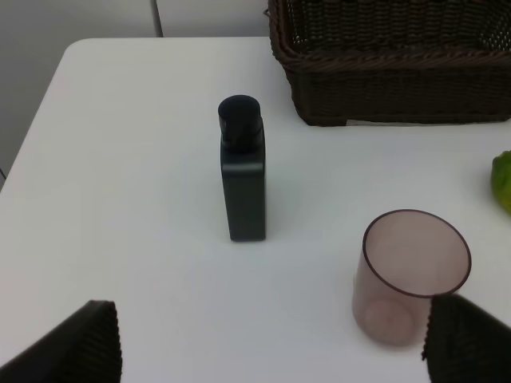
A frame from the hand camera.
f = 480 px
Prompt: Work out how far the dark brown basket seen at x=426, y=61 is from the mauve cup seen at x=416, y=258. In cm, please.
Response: 19.3 cm

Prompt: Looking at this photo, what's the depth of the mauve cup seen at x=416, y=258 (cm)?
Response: 35.1 cm

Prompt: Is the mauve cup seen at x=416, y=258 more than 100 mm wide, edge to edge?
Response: no

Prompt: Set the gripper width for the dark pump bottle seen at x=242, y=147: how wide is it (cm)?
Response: 3.2 cm

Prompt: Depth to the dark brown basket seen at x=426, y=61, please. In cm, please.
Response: 44.1 cm

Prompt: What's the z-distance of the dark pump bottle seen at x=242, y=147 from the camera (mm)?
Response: 351 mm

